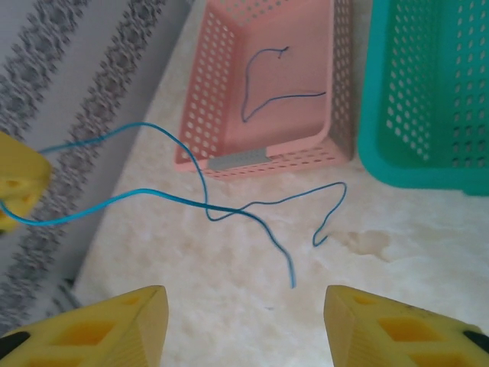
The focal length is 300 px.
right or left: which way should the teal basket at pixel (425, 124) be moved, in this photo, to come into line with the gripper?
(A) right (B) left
(B)
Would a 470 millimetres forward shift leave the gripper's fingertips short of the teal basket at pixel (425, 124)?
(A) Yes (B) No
(B)
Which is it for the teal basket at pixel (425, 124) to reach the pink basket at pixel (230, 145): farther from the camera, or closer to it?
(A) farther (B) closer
(A)
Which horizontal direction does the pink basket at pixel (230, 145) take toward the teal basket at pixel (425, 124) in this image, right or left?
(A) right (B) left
(A)
